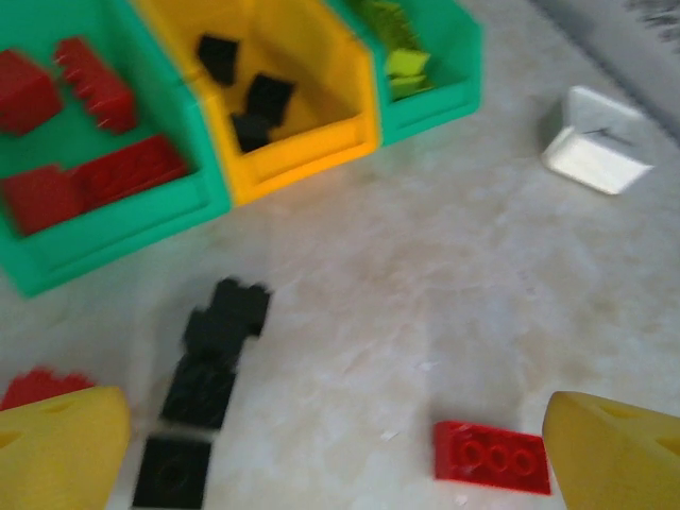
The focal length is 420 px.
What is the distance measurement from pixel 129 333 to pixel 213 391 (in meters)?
0.07

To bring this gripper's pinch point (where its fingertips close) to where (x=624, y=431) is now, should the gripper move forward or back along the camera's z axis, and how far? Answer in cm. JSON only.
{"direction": "back", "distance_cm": 2.3}

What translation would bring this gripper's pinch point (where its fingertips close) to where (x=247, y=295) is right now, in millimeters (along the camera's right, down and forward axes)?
(-49, -13, 140)

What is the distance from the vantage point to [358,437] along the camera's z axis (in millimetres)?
244

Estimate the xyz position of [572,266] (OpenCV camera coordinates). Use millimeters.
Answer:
(201, 6, 348)

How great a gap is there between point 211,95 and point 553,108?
1.124 ft

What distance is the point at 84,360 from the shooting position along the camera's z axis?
226 mm

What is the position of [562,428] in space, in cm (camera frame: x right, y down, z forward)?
(4.9, 3.6, 8.8)

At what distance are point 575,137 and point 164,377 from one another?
380 mm

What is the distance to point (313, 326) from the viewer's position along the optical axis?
0.27 metres

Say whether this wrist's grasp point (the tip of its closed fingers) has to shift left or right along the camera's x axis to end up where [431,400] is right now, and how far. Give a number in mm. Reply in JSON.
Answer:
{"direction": "right", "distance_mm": 62}

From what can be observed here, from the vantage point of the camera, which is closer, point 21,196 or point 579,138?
point 21,196

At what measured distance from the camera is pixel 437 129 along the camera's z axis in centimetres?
38.4

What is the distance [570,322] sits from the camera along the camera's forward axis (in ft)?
1.05

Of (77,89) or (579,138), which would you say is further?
(579,138)

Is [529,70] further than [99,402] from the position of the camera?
Yes

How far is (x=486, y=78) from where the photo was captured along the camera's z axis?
44.3 cm

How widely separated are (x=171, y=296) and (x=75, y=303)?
0.171 feet

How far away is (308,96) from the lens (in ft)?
1.12

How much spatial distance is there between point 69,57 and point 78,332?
0.601 ft

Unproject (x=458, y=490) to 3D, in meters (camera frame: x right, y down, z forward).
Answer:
(0.074, 0.136, 0.244)

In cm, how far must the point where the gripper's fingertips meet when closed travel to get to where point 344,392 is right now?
16.7

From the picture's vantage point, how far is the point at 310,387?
0.25 meters

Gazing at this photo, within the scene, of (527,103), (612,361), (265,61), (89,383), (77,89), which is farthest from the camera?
(527,103)

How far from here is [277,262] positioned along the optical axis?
283 millimetres

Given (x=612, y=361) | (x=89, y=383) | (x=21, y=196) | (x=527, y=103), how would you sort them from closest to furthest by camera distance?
(x=89, y=383), (x=21, y=196), (x=612, y=361), (x=527, y=103)

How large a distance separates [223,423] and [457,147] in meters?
0.30
